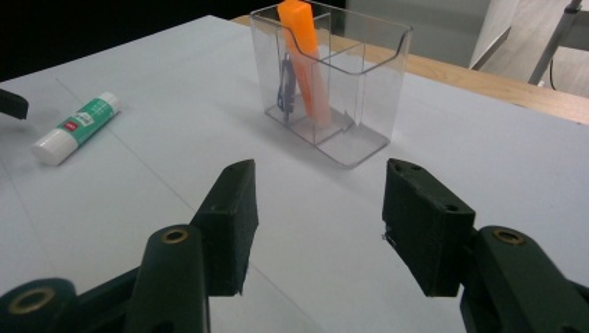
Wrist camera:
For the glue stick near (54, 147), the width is 25 millimeters.
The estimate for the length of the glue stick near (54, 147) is 97 millimeters.
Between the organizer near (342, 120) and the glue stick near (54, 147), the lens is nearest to the organizer.
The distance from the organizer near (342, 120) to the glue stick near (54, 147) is 257 millimeters.
